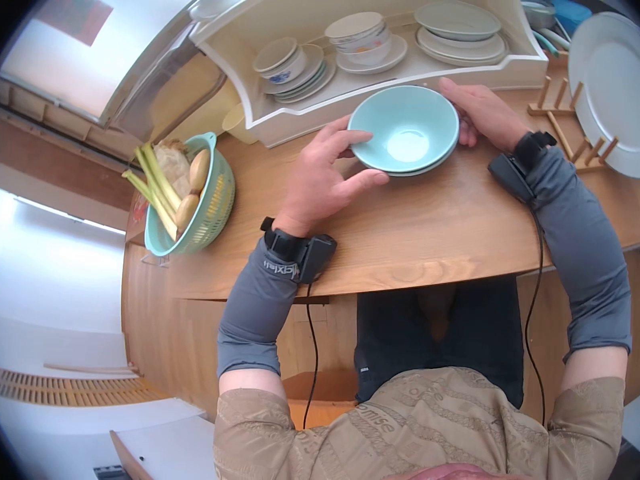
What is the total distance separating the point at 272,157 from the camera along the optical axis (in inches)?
18.78

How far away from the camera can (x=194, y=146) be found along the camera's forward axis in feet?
1.514

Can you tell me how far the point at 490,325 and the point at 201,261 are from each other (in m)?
0.671

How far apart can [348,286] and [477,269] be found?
175 mm

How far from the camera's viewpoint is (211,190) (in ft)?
1.256

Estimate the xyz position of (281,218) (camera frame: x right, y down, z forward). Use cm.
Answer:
(-5.0, -2.8, 31.6)

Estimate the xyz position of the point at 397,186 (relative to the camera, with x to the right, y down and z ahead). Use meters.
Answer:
(0.108, -0.076, 0.330)

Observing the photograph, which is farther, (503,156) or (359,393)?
(359,393)

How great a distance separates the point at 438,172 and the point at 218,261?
0.442m

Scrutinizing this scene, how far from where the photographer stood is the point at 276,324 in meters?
0.354

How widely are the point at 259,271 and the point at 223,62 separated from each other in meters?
0.410

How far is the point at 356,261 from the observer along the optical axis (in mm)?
336

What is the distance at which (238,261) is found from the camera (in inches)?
17.87

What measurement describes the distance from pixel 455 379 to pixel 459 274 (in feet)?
0.707

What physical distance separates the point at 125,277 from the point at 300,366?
3432 millimetres

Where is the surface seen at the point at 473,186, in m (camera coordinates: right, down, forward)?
(0.206, -0.074, 0.279)

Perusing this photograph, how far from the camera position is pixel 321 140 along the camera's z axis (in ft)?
0.960

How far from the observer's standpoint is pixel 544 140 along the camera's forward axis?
0.586 ft

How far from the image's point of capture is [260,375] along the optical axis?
29.5 cm
